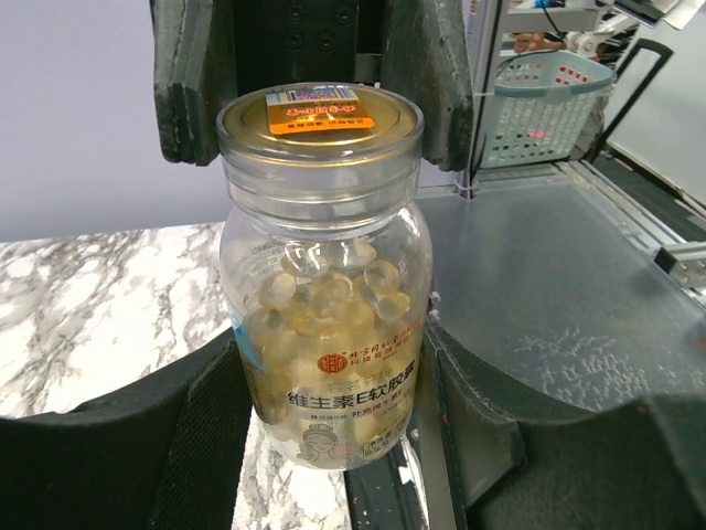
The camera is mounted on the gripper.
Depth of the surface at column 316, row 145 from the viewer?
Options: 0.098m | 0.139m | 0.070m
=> 0.070m
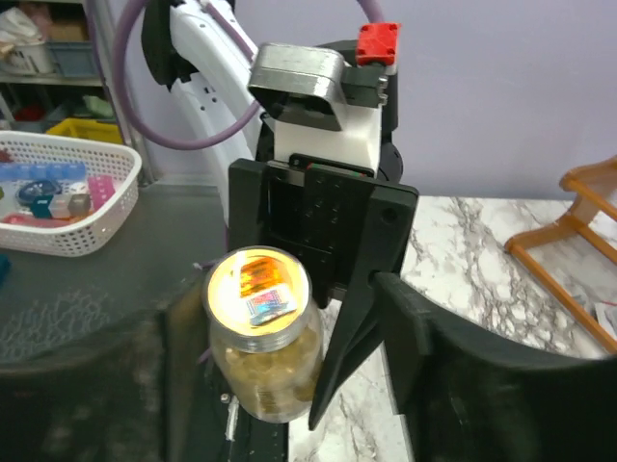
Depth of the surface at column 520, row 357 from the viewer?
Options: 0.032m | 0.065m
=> 0.065m
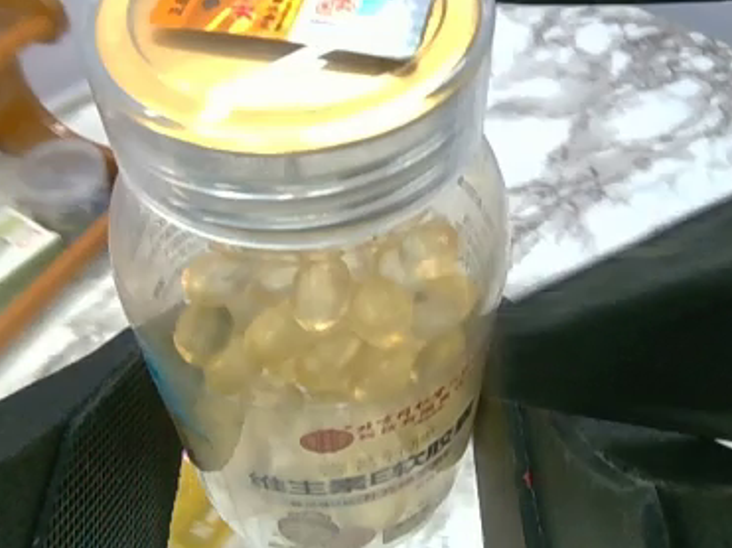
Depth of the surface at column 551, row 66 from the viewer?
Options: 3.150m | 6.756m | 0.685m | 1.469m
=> 0.685m
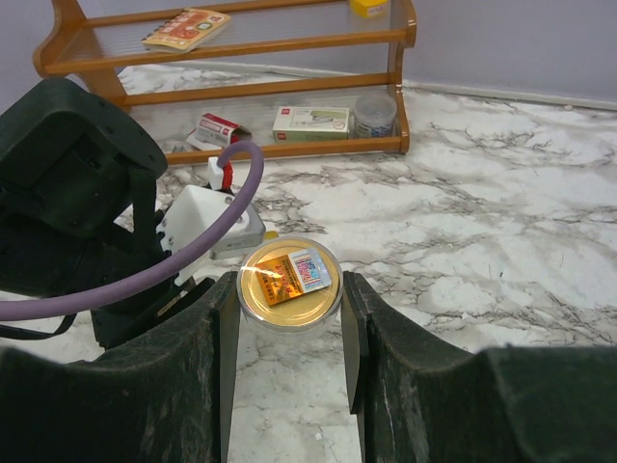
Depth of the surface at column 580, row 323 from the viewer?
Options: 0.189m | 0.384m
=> 0.384m
